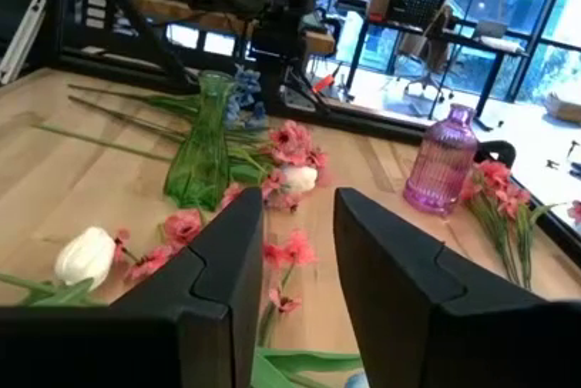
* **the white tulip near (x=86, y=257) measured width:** 0.042 metres
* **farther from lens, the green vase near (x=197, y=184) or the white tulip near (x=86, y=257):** The green vase
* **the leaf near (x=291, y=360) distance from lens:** 0.304 metres
